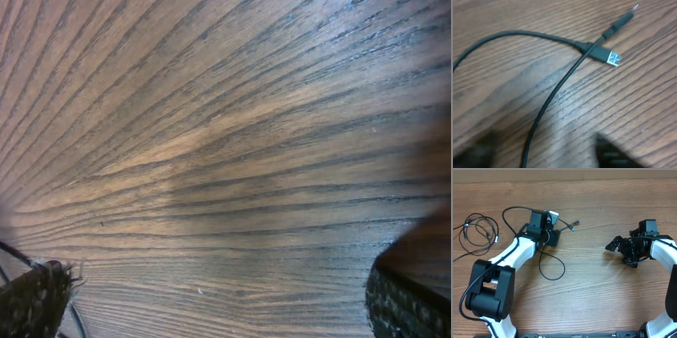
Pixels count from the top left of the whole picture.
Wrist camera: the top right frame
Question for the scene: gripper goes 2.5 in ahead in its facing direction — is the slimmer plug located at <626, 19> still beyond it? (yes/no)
yes
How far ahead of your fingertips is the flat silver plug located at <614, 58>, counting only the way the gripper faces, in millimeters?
80 mm
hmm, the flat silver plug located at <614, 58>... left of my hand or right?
right
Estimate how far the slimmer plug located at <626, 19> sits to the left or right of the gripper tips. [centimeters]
8.6 cm to the right
